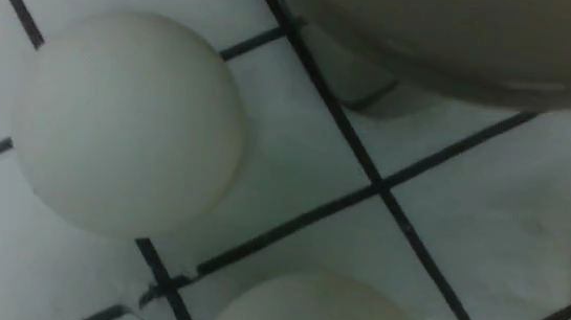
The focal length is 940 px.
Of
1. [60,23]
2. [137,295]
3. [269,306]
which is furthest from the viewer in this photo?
[60,23]

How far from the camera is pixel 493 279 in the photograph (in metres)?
0.187

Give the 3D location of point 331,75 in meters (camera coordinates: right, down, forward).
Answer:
(0.009, -0.017, 0.193)

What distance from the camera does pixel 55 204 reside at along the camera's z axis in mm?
159

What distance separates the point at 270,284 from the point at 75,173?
3.7 cm

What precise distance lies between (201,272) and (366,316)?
0.042m

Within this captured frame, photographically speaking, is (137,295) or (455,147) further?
(455,147)

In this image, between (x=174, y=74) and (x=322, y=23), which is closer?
(x=322, y=23)

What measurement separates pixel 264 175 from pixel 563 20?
9.1 cm

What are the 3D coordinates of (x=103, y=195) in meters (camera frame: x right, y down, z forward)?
(-0.030, 0.006, 0.157)

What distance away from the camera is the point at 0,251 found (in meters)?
0.171

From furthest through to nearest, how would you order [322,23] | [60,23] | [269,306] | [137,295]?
[60,23], [137,295], [269,306], [322,23]

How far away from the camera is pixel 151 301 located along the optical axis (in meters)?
0.172

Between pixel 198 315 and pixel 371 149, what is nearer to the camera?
pixel 198 315

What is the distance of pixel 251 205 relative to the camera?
0.605 feet

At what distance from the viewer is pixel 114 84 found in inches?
6.17

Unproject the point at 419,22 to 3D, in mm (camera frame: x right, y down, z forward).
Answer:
(14, -15, 102)

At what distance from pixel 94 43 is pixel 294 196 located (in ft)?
0.168

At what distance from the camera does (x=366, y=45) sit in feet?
0.339

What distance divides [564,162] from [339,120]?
48 mm

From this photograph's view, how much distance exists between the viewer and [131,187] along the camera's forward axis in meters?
0.157

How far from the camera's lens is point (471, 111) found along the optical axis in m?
0.201

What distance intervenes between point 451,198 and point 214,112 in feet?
0.192
